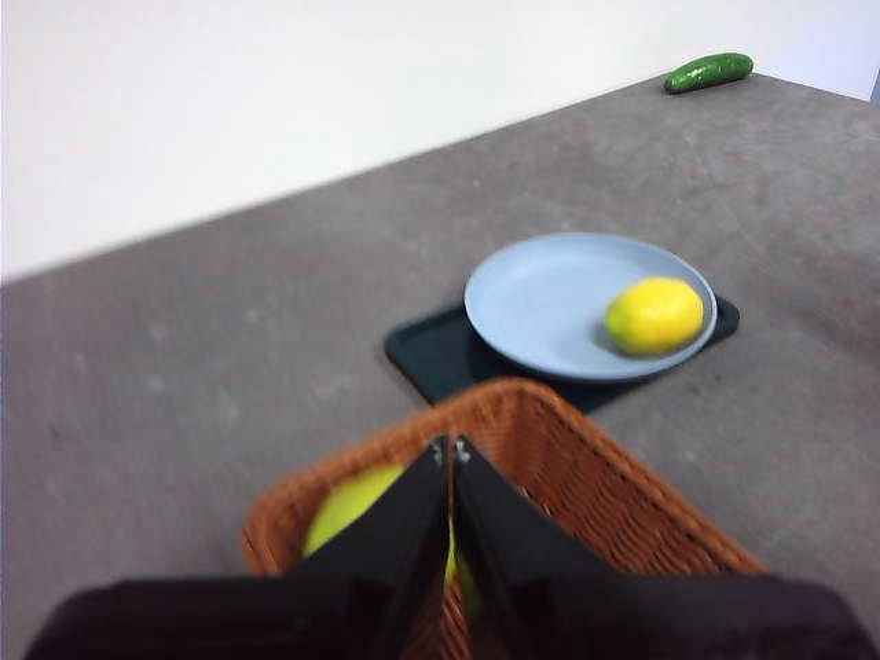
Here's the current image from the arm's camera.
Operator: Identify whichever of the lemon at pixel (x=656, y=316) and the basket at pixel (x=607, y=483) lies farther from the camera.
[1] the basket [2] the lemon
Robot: 2
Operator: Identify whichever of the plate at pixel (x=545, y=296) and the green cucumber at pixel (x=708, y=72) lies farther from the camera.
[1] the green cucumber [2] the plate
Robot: 1
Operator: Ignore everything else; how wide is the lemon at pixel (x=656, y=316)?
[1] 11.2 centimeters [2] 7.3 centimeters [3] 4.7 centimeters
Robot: 2
